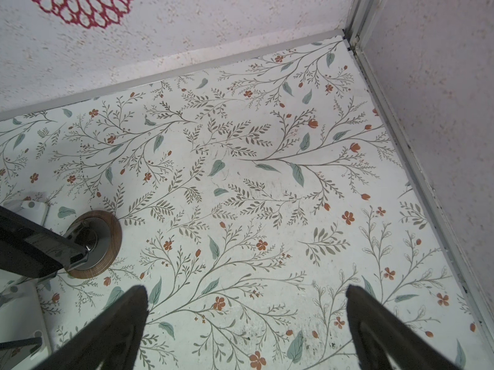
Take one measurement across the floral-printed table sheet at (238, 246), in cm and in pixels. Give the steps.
Physical size ≈ 55.5 cm
Endpoints: (40, 296), (418, 201)
Size in pixels = √((418 - 40)² + (296 - 201)²) = 390 px
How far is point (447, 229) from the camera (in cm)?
31.1
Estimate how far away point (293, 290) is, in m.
0.271
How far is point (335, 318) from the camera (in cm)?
25.6
